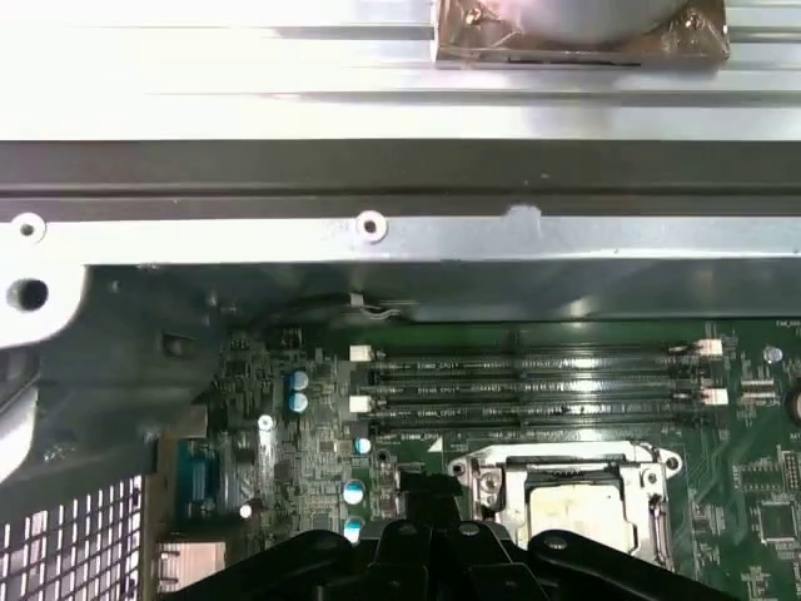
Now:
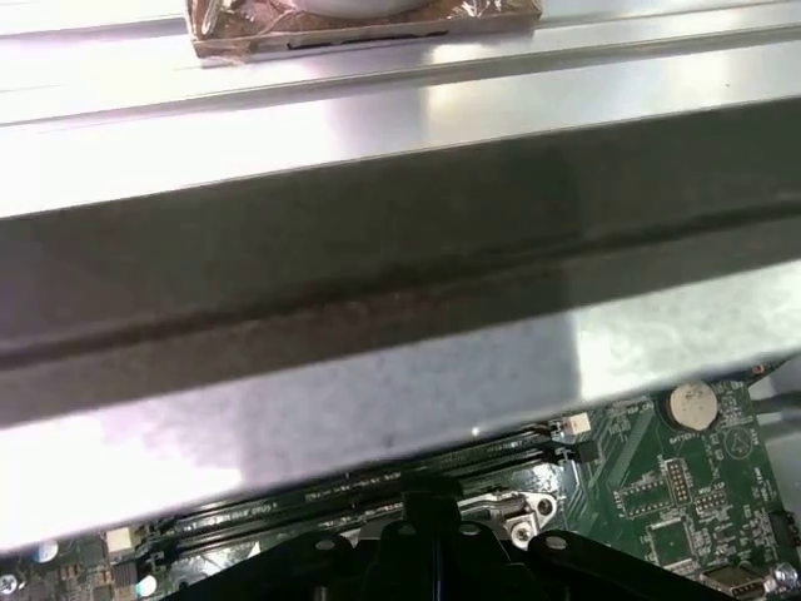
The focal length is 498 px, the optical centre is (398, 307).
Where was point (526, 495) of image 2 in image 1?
[658, 449]
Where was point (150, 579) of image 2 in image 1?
[367, 442]
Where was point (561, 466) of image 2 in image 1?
[693, 432]
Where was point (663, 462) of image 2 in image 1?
[781, 452]
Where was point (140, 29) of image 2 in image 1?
[399, 32]
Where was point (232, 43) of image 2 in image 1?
[468, 51]
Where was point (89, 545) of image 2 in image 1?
[321, 409]
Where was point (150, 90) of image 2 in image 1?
[399, 80]
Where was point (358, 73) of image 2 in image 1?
[561, 89]
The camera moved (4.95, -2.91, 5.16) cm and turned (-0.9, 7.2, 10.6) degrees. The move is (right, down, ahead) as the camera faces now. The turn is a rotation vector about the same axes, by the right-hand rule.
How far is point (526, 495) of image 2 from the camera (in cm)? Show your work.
Same point in image 1: (658, 449)
Lens distortion: small
Corrected for the turn = (658, 449) rotated by (0.9, -7.2, -10.6) degrees = (602, 391)
Disparity in y = 391 - 495 = -104 px
Pixels from centre = 391 - 307 = 84 px
Depth = (focal length * move down - pixels from centre * move ahead) / disparity = (498 * (-2.91) - 84 * 5.16) / (-104) = (-1449.18 - 433.44) / (-104) = -1882.62 / (-104) = 18.1 cm
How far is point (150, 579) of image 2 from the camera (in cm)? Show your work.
Same point in image 1: (367, 442)
Lens distortion: small
Corrected for the turn = (367, 442) rotated by (0.9, -7.2, -10.6) degrees = (329, 445)
Disparity in x = 329 - 150 = 179 px
Pixels from centre = 329 - 398 = -69 px
Depth = (focal length * move right - pixels from centre * move ahead) / disparity = (498 * 4.95 - (-69) * 5.16) / 179 = (2465.1 - (-356.04)) / 179 = 2821.14 / 179 = 15.8 cm
